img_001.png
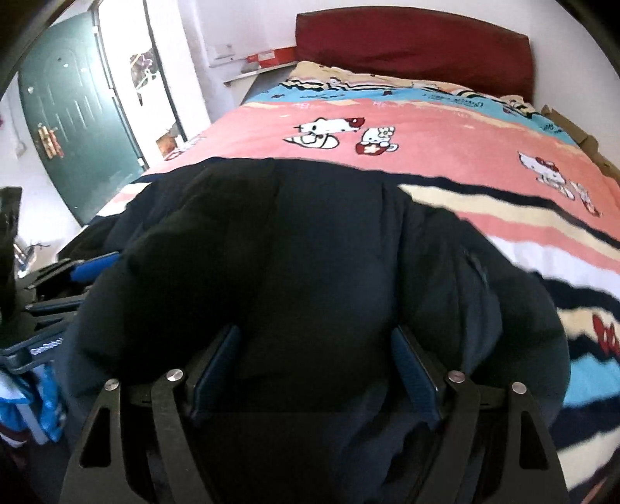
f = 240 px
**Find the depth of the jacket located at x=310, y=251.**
12.8 cm.

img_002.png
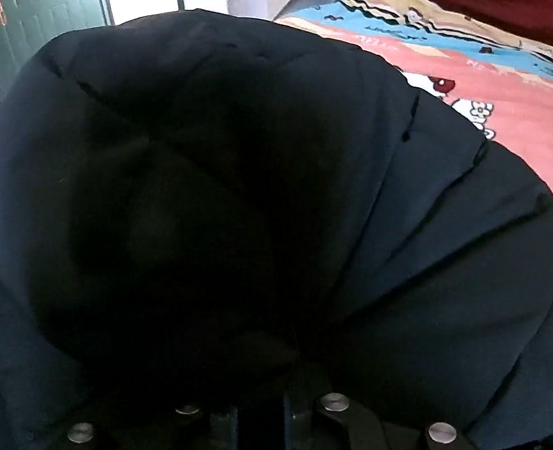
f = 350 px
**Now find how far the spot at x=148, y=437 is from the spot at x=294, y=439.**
3.5 cm.

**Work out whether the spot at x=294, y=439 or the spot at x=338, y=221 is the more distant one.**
The spot at x=338, y=221.

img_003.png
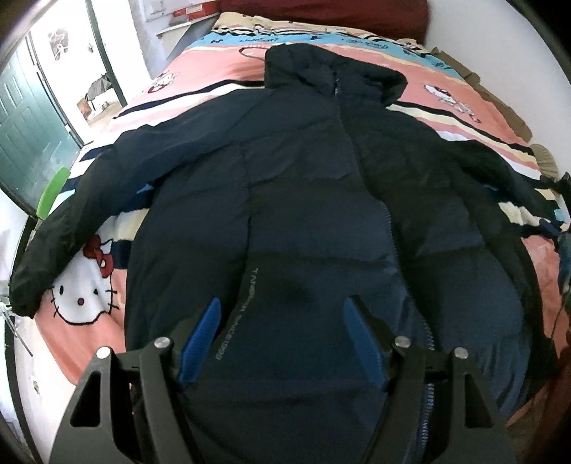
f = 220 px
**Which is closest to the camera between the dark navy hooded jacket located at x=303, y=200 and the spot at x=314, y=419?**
The spot at x=314, y=419.

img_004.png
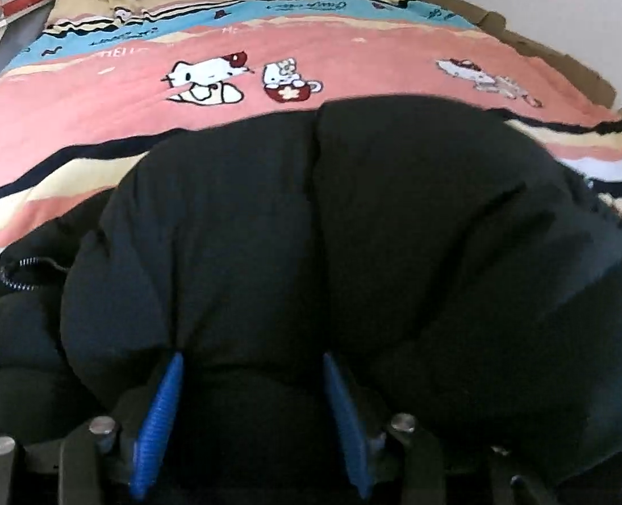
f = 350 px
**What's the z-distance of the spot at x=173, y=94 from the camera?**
39.8 cm.

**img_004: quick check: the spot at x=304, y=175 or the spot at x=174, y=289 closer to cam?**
The spot at x=174, y=289.

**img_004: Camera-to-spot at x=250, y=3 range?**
86.3 cm.

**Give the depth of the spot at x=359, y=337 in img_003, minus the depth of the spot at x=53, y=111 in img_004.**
-28.6 cm.

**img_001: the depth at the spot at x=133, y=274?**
8.7 cm.

